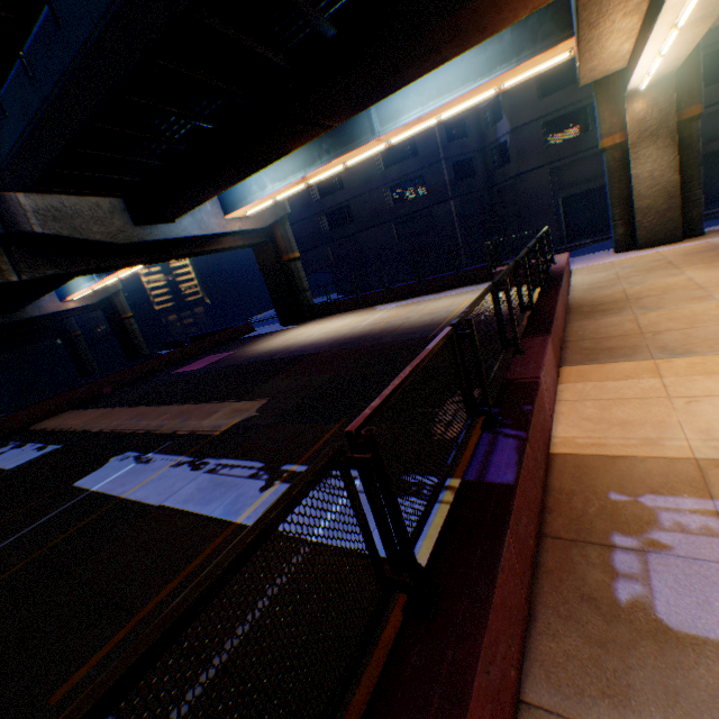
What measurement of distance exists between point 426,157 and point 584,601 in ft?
105

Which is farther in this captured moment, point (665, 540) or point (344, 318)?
point (344, 318)

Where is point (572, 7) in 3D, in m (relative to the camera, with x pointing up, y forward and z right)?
(9.31, 9.50, 5.63)

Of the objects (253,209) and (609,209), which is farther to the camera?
(253,209)

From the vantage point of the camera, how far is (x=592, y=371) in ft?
22.0

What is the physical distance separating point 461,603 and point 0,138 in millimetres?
19999

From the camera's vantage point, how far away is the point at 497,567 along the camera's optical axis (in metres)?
2.46

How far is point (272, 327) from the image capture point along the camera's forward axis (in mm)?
29859

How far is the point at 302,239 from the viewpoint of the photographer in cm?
3769

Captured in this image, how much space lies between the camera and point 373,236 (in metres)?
33.7

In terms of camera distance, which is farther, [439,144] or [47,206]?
[439,144]

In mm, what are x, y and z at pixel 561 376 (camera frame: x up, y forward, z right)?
(-331, 6844, 3839)

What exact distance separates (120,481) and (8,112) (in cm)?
1358

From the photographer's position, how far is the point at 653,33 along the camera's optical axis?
870 cm

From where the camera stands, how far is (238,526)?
211 inches

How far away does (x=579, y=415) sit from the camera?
5504mm

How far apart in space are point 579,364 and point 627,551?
4.58 metres

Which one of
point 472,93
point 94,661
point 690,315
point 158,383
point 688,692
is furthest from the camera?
point 158,383

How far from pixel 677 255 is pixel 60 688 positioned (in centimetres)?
1876

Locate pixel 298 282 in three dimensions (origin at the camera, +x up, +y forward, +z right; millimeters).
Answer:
(5703, 26641, -4537)

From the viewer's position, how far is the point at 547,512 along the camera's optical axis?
3.95 m

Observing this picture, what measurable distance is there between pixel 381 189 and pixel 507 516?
33128mm

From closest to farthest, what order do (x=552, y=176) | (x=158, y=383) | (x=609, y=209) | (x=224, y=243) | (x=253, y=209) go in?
(x=609, y=209) < (x=158, y=383) < (x=253, y=209) < (x=224, y=243) < (x=552, y=176)
